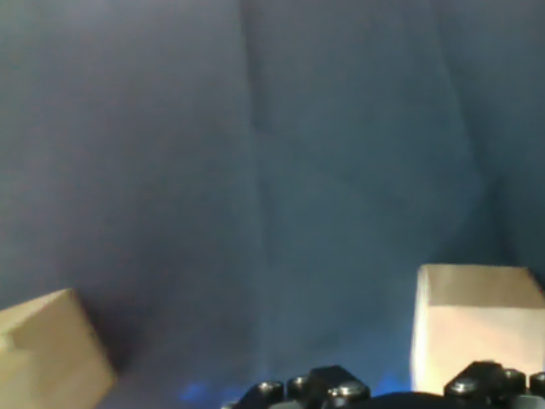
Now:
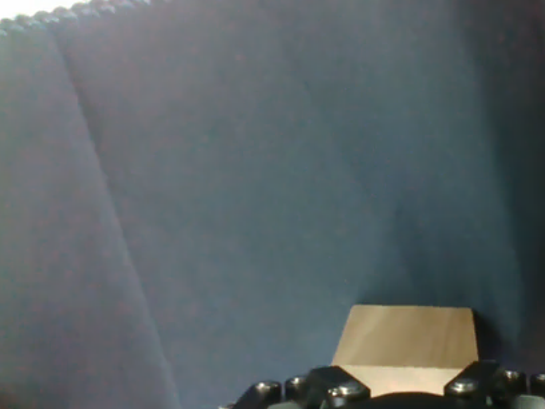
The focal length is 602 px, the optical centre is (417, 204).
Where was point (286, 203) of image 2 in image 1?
[408, 160]
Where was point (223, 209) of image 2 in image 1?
[352, 157]
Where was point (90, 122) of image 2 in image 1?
[249, 61]
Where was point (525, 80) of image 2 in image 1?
out of view
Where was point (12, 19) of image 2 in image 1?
out of view
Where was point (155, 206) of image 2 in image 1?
[292, 145]
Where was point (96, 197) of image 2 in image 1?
[240, 129]
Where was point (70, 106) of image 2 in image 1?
[234, 43]
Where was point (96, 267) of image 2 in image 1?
[225, 193]
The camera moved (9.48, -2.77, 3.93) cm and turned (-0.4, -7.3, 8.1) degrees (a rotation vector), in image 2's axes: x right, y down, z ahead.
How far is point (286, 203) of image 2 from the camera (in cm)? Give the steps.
Same point in image 1: (408, 160)
Lens distortion: small
Without the rotation = (408, 160) rotated by (0.4, 7.3, -8.1) degrees = (478, 152)
Shift in x = 478 - 286 = 192 px
Pixels from centre = 478 - 417 = 61 px
Depth = (focal length · move right - pixels from centre · move ahead) / shift = (602 · 9.48 - 61 · 3.93) / 192 = (5706.96 - 239.73) / 192 = 5467.23 / 192 = 28.5 cm
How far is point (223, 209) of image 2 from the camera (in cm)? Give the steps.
Same point in image 1: (352, 157)
Lens distortion: small
Without the rotation = (352, 157) rotated by (0.4, 7.3, -8.1) degrees = (422, 157)
Shift in x = 422 - 223 = 199 px
Pixels from centre = 422 - 417 = 5 px
Depth = (focal length · move right - pixels from centre · move ahead) / shift = (602 · 9.48 - 5 · 3.93) / 199 = (5706.96 - 19.65) / 199 = 5687.31 / 199 = 28.6 cm
